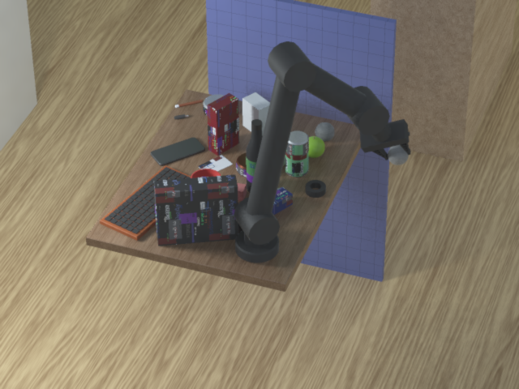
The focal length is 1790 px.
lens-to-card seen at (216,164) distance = 17 ft.
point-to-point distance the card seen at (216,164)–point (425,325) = 3 ft.
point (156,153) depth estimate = 17 ft.
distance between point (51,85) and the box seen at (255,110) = 6 ft.
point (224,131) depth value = 17 ft.
